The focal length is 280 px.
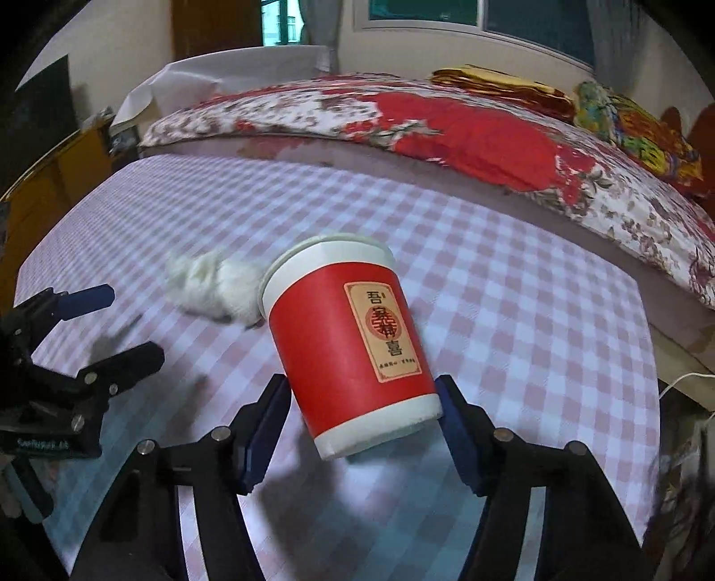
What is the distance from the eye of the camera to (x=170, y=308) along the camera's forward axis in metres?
0.186

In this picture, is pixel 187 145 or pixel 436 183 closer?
pixel 436 183

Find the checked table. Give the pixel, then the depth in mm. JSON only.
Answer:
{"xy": [536, 312], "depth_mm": 171}

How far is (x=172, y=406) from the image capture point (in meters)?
0.133

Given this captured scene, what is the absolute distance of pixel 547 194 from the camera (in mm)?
237

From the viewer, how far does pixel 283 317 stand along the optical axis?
0.111 m

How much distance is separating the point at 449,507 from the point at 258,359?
0.134m

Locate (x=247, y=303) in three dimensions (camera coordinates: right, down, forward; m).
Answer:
(-0.072, -0.003, 0.164)

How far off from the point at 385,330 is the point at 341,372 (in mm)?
23

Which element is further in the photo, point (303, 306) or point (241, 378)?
point (241, 378)

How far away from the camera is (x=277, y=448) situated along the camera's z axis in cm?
12.2

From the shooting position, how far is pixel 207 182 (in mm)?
340

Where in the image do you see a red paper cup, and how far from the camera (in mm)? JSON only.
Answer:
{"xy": [346, 339], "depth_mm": 97}

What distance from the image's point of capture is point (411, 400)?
0.301ft

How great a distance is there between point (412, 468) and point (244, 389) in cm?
10.1

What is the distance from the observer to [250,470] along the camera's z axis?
0.065 metres

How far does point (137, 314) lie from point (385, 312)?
22.0cm

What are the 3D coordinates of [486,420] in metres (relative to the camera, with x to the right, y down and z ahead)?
(0.043, 0.038, 0.081)

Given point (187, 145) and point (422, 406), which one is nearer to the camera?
point (422, 406)
